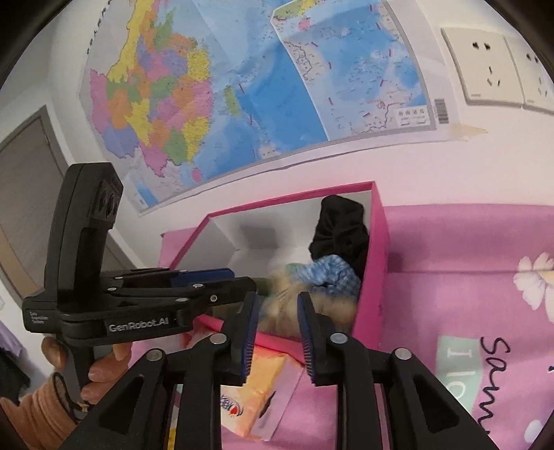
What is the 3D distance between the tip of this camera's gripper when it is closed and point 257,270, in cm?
21.7

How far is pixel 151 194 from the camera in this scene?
1.796 feet

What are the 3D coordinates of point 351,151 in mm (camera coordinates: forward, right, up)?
(233, 88, 110)

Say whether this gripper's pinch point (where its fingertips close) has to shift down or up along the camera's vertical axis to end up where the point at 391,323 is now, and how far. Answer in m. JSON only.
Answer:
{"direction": "down", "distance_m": 0.047}

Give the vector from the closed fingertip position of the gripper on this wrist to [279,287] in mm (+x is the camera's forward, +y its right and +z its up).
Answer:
(72, -1, -6)

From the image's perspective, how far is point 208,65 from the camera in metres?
0.21

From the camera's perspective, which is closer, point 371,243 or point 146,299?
point 146,299

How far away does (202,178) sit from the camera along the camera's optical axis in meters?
0.39

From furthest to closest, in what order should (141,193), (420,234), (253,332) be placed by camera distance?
(141,193), (420,234), (253,332)

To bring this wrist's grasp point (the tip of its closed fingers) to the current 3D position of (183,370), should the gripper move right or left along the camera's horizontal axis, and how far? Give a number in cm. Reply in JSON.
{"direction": "left", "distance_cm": 3.6}

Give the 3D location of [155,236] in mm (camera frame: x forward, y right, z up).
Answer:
(763, -497, 26)

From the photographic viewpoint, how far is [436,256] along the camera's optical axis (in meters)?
0.20

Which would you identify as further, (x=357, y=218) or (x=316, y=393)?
(x=357, y=218)

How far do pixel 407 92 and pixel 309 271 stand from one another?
21.8 cm

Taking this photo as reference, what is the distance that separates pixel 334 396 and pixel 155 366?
172 mm

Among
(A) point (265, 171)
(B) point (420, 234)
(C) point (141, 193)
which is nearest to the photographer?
(B) point (420, 234)

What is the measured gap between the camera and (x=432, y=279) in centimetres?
19.5

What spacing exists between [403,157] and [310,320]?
219 millimetres

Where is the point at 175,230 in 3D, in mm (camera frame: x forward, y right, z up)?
(586, -307, 36)

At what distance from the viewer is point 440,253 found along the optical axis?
0.662 feet

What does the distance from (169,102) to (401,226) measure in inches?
16.59

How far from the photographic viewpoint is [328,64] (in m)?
0.17

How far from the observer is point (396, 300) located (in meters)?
0.20

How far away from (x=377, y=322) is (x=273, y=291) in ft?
0.34

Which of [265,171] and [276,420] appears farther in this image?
[265,171]

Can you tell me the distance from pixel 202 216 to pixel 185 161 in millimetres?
149

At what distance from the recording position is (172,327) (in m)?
0.09
